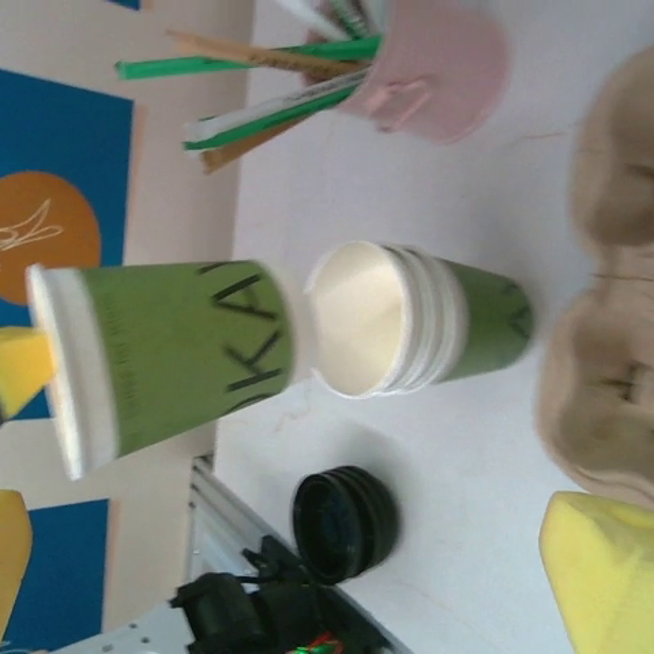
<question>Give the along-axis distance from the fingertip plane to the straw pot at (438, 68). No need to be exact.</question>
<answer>About 12 inches.</answer>
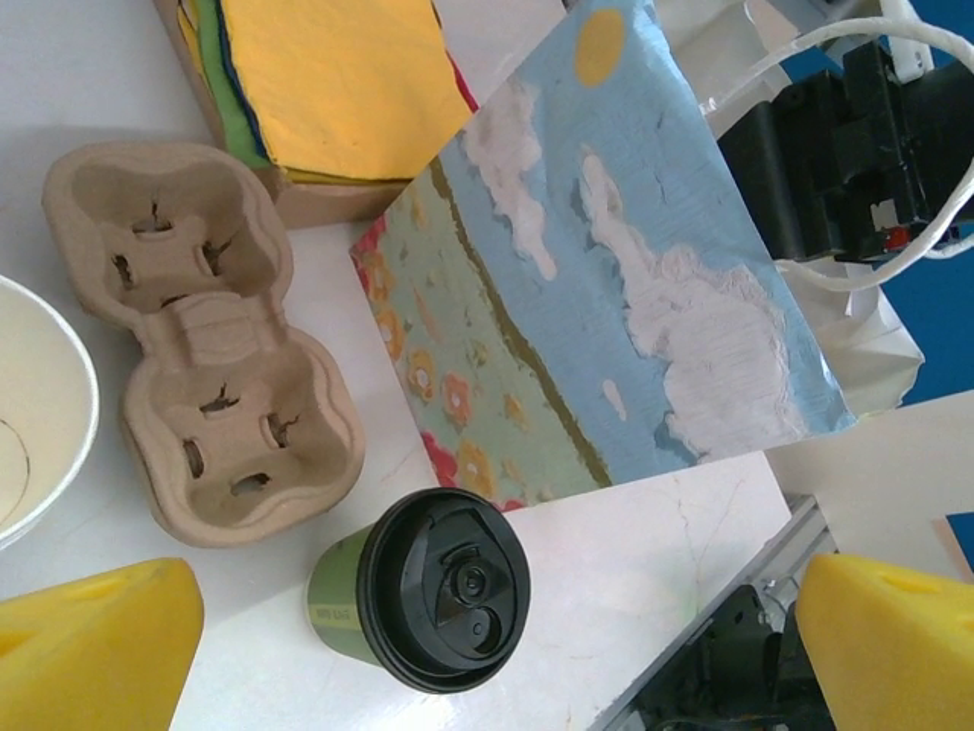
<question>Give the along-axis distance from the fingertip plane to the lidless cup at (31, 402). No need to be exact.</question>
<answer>About 5 inches.</answer>
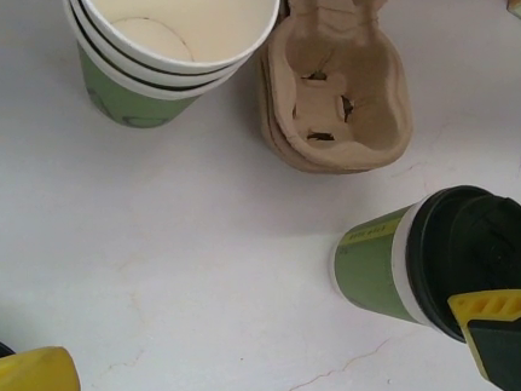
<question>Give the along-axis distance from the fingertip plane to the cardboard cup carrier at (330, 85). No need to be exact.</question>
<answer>About 11 inches.</answer>
